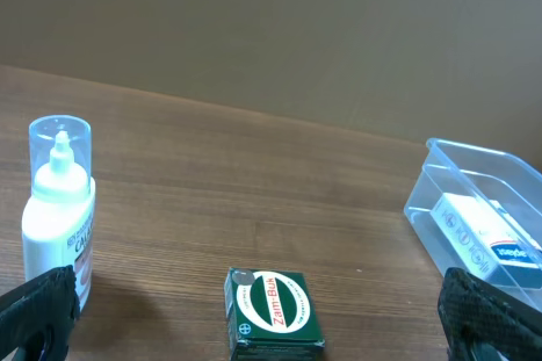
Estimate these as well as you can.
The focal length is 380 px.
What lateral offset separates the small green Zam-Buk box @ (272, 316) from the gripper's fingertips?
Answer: 0.8 cm right
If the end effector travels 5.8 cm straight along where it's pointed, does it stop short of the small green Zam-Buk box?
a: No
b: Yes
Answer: b
